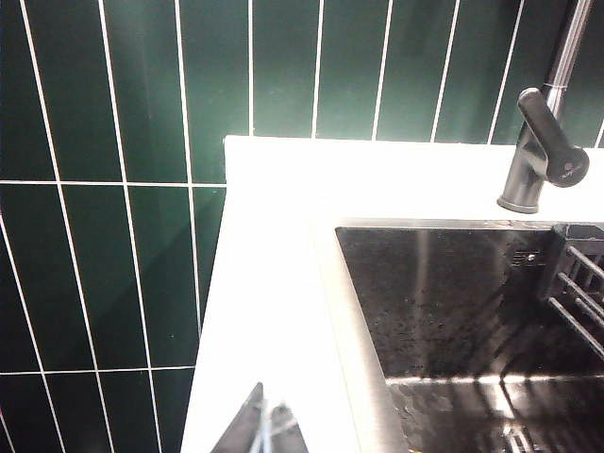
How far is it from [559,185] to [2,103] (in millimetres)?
614

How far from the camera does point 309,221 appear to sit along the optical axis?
1.451ft

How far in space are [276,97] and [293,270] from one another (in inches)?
9.94

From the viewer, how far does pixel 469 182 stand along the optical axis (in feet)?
1.860

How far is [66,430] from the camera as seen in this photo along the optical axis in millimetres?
694

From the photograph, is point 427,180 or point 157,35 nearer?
point 157,35

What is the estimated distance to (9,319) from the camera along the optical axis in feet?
1.977

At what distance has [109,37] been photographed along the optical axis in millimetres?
473

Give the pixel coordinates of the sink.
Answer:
(453, 311)

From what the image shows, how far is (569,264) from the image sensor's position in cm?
44.4

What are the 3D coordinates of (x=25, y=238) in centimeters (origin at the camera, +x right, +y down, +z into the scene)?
(-36.6, 1.4, 55.5)

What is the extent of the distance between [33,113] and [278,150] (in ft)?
0.936

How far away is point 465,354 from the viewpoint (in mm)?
516

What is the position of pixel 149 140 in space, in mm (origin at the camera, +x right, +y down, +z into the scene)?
(-194, -106, 519)

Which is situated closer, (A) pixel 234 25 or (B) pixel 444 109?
(A) pixel 234 25

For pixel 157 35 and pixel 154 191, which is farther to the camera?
pixel 154 191

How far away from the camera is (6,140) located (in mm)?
504

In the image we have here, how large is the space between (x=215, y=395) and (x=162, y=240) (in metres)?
0.379
